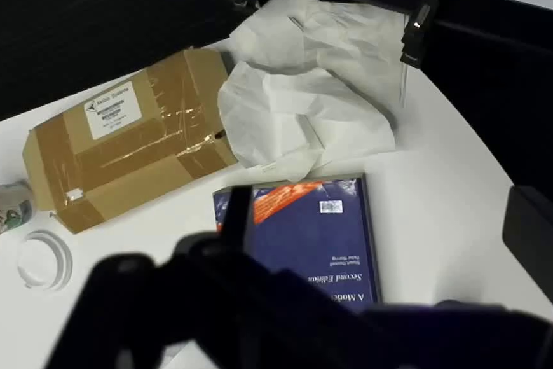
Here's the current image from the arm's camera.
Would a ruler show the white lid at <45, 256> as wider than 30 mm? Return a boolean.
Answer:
true
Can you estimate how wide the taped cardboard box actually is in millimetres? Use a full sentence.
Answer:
The breadth of the taped cardboard box is about 156 mm.
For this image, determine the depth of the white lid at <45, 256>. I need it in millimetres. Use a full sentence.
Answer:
Measured from the camera, the white lid at <45, 256> is 672 mm away.
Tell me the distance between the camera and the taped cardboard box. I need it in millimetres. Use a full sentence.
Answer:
In this image, the depth of the taped cardboard box is roughly 588 mm.
